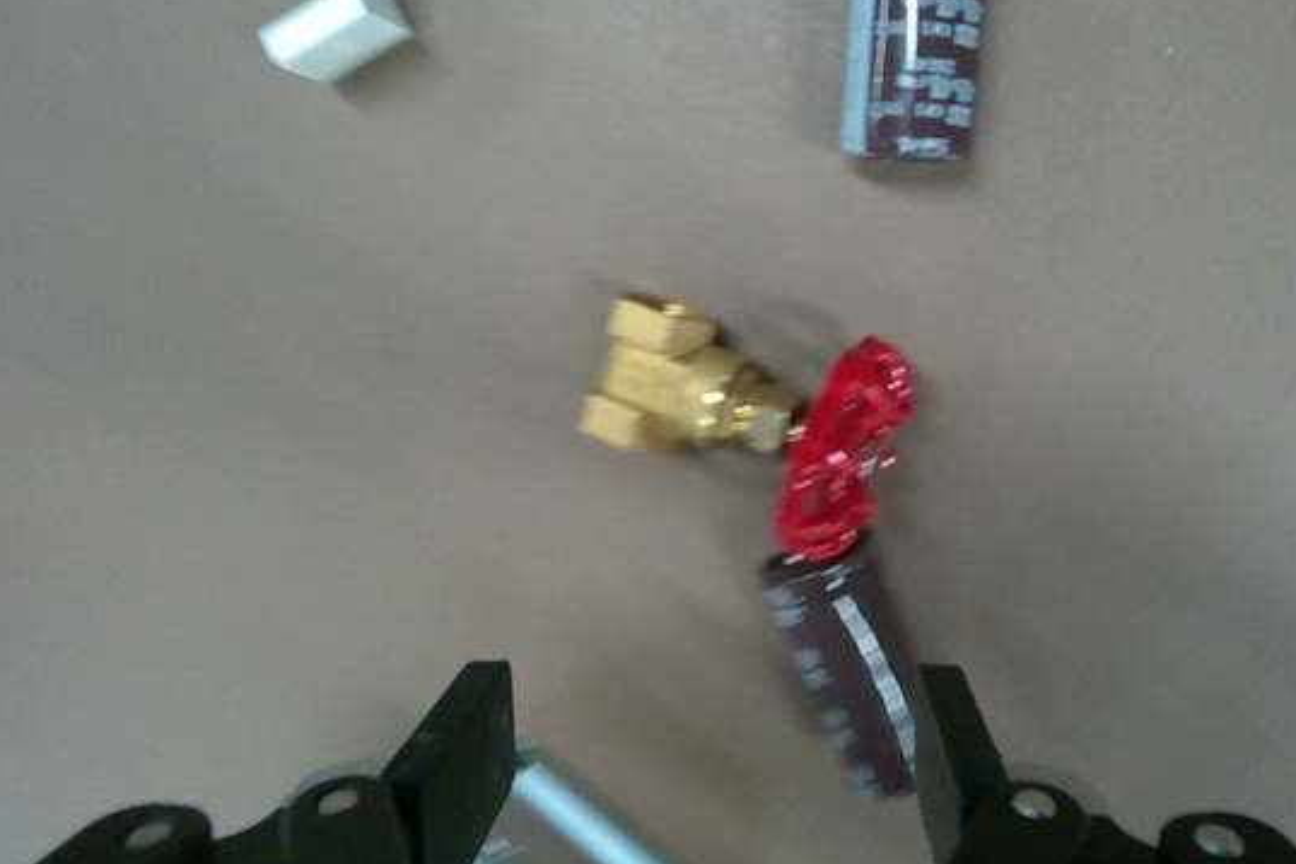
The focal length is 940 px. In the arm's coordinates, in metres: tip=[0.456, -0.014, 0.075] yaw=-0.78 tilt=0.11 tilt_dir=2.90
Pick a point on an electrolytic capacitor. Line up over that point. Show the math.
Electrolytic capacitor: at (836, 611)
Spot straight below the gripper: (760, 572)
Offset right in the picture: about 0.021 m
Offset up in the picture: about -0.001 m
Picture right, in the arm's axes = (cos(yaw), sin(yaw)) = (cos(-0.78), sin(-0.78)) = (0.711, -0.703)
Picture up, in the arm's axes = (-sin(yaw), cos(yaw)) = (0.703, 0.711)
Move = offset right * picture right + offset up * picture up = 0.021 * (0.711, -0.703) + (-0.001) * (0.703, 0.711) = (0.014, -0.015) m
New position = tip + move = (0.456, -0.014) + (0.014, -0.015) = (0.470, -0.029) m
Distance to move = sqrt(0.014^2 + (-0.015)^2) = 0.021 m
Already lined up (within 0.02 m)? 0.021 >= 0.02, so no
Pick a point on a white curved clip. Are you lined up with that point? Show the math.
White curved clip: at (353, 22)
Spot straight below the gripper: (760, 572)
Offset right in the picture: about -0.088 m
Offset up in the picture: about 0.137 m
Picture right, in the arm's axes = (cos(yaw), sin(yaw)) = (cos(-0.78), sin(-0.78)) = (0.711, -0.703)
Picture up, in the arm's axes = (-sin(yaw), cos(yaw)) = (0.703, 0.711)
Move = offset right * picture right + offset up * picture up = -0.088 * (0.711, -0.703) + 0.137 * (0.703, 0.711) = (0.034, 0.159) m
New position = tip + move = (0.456, -0.014) + (0.034, 0.159) = (0.490, 0.145) m
Distance to move = sqrt(0.034^2 + 0.159^2) = 0.163 m
Lined up (within 0.02 m)? 0.163 >= 0.02, so no
